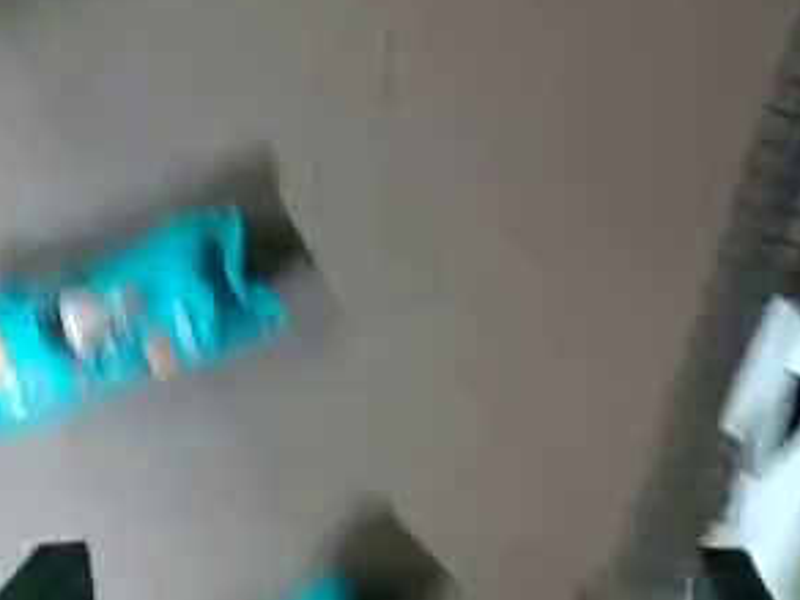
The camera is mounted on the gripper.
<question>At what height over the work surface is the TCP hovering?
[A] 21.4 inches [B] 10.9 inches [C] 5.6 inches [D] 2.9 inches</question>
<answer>[B] 10.9 inches</answer>
